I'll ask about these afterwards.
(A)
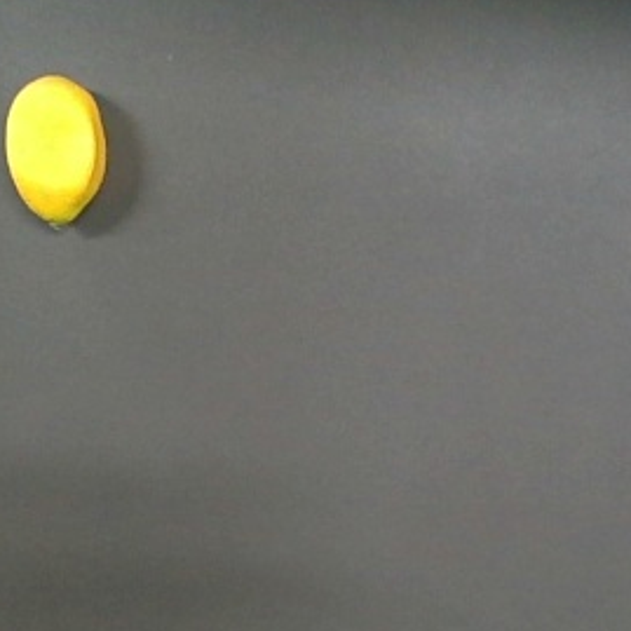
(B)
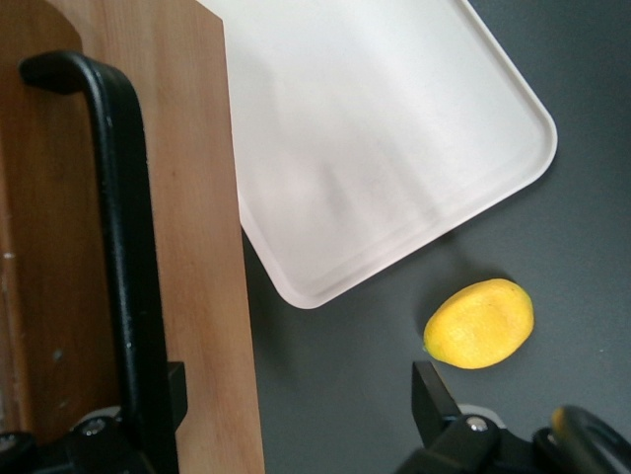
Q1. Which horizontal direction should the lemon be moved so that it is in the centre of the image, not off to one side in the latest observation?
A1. left

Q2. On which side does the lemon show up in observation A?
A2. left

